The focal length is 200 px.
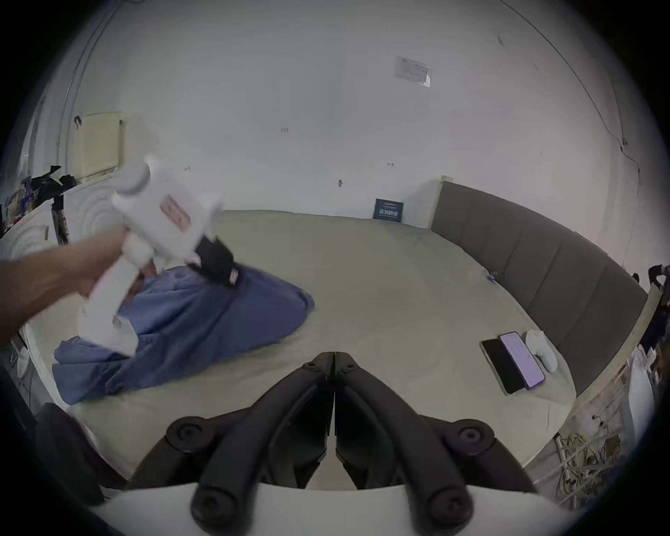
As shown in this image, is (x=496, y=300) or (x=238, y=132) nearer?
(x=496, y=300)

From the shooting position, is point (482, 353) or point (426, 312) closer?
point (482, 353)

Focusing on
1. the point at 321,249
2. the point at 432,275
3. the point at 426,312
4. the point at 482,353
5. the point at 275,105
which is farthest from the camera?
the point at 275,105

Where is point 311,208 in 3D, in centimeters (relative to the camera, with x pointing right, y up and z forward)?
(-13.6, 34.5, 110.4)

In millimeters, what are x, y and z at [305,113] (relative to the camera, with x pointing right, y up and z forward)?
(-160, 826, 844)

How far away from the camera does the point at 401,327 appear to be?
38.6 cm

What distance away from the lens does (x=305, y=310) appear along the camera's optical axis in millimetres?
384

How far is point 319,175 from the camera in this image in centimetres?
101.9

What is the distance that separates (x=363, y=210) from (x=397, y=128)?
1.753 ft

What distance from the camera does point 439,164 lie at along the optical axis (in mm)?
985

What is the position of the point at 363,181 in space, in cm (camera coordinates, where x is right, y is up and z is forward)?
(16.0, 49.0, 104.5)

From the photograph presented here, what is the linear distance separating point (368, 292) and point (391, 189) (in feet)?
2.701

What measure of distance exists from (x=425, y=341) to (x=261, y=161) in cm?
112.9

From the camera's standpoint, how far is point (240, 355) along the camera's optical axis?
0.288 metres

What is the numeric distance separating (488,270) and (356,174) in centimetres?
82.2

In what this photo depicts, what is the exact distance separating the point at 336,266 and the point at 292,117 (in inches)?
34.71

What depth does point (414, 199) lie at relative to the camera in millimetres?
1096

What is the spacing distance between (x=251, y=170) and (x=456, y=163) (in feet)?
4.054

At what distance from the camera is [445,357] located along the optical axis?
1.048 ft

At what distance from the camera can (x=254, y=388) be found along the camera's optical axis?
0.243 metres

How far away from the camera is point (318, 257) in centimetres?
61.3

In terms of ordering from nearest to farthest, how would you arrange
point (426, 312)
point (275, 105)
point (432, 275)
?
point (426, 312) < point (432, 275) < point (275, 105)

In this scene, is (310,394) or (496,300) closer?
(310,394)
